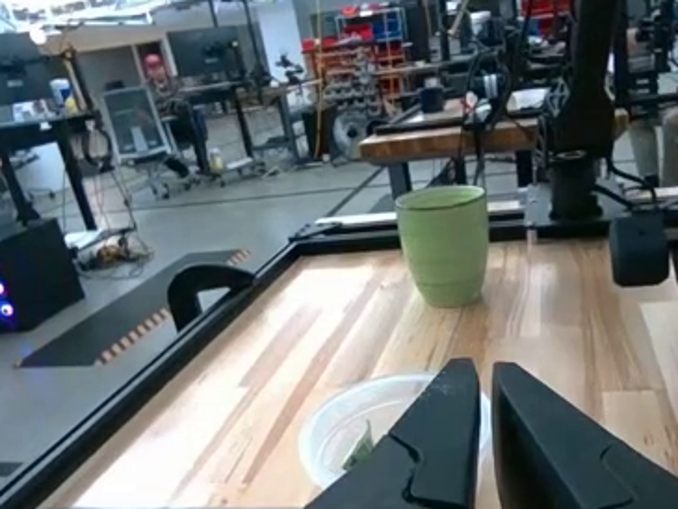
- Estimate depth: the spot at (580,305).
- Roughly 51.8 cm.
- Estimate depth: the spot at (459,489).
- Roughly 6.0 cm.
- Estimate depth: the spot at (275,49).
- Roughly 507.9 cm.
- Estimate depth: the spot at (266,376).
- Roughly 52.2 cm.
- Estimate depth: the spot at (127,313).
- Roughly 325.1 cm.
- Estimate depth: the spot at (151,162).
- Roughly 507.5 cm.
